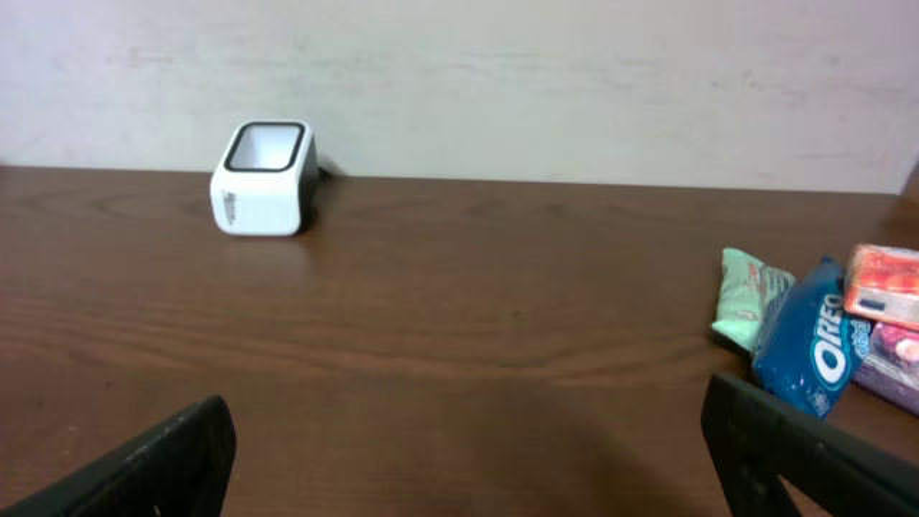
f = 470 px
Measured against the claw, the green packet at (754, 285) lies right.
Relative to my fingers, the blue Oreo pack at (812, 342) is on my right.
Only counting the approach direction, the blue Oreo pack at (812, 342) is forward of the fingertip plane by 175 mm.
